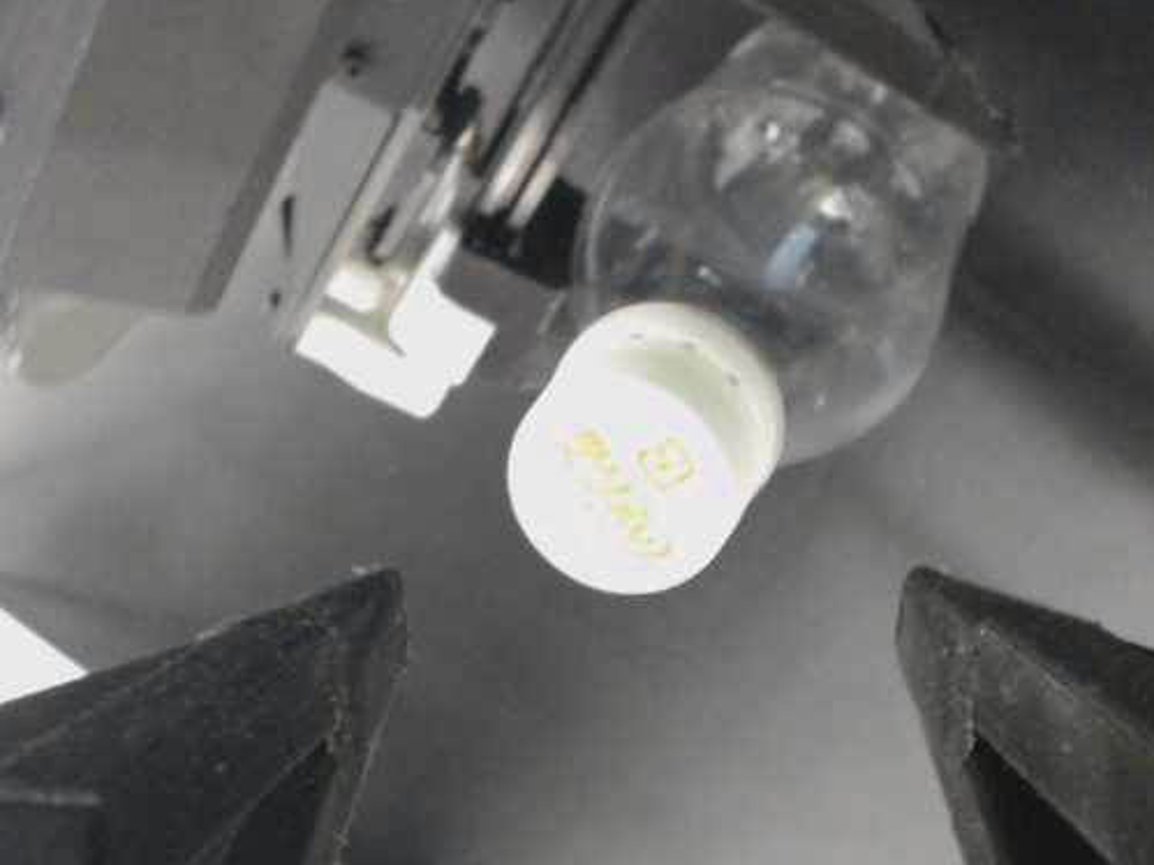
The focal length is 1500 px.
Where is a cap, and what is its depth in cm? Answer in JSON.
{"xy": [644, 454], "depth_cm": 19.4}
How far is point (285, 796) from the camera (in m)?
0.129
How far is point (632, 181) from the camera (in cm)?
25.6
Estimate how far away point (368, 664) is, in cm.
14.2
